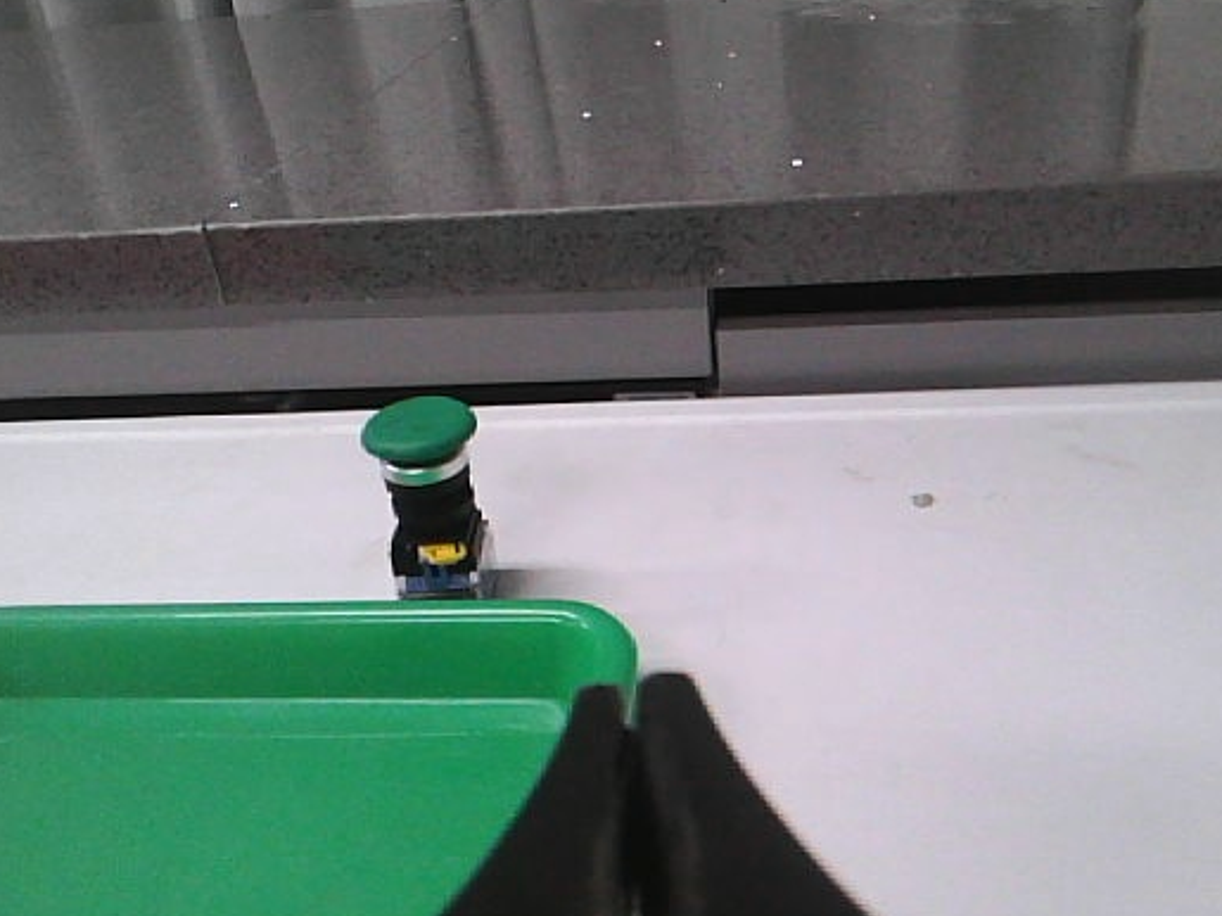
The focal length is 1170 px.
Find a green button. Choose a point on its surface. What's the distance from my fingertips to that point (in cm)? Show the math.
Where the fingertips would meet: pixel (653, 770), depth ≈ 11.7 cm
Green button: pixel (418, 430), depth ≈ 38.7 cm
Forward = object depth - fingertip depth = 38.7 - 11.7 = 27.0 cm
Right of the fingertips ≈ -7.1 cm
Down from the fingertips ≈ -3.8 cm
Straight-line distance = sqrt(forward^2 + right^2 + down^2) = sqrt(27.0^2 + (-7.1)^2 + (-3.8)^2) = 28.2 cm
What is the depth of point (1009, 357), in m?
0.540
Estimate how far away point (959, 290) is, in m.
0.533
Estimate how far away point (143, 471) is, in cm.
54.4
